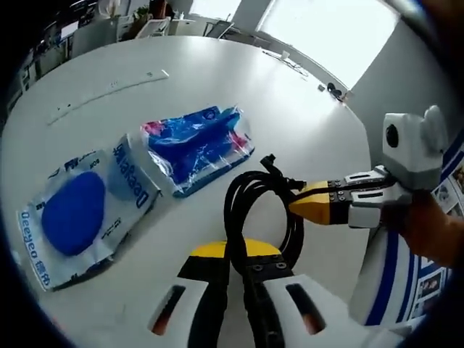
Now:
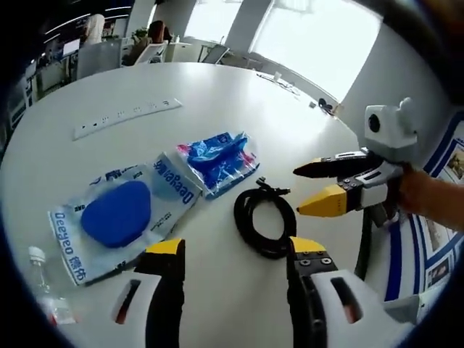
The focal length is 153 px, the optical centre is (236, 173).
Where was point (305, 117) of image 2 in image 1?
[311, 101]
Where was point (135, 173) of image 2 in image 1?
[92, 162]
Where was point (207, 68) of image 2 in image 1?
[208, 42]
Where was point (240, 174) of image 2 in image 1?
[225, 162]
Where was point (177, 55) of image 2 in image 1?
[180, 32]
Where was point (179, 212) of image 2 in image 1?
[131, 218]
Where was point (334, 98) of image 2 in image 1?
[344, 85]
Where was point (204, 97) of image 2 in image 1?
[197, 68]
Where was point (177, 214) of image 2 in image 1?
[130, 222]
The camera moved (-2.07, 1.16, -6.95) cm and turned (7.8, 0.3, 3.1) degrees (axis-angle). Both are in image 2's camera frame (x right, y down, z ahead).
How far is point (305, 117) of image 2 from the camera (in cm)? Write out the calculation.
Match in image 1: (311, 101)
Lens distortion: too large to triangulate
Depth by eye: about 67.6 cm
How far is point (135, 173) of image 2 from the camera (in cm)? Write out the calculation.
Match in image 1: (92, 162)
Lens distortion: too large to triangulate
Depth by eye: about 18.5 cm
